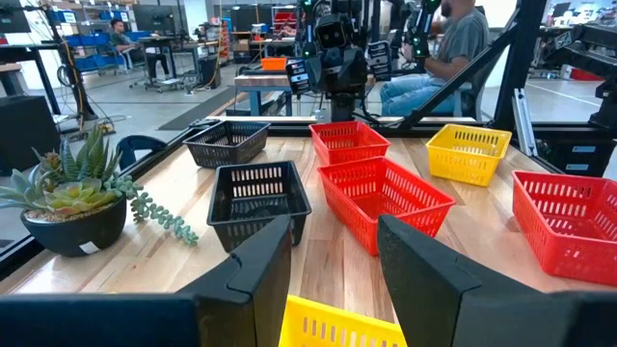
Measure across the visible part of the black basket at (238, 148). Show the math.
Actual size ≈ 15.6 cm
Opposite edges: (189, 150), (266, 137)
Apparent size = sqrt((266 - 189)^2 + (150 - 137)^2) = 78 px
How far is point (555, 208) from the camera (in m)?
0.41
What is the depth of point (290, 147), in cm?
67.5
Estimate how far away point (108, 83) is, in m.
4.70
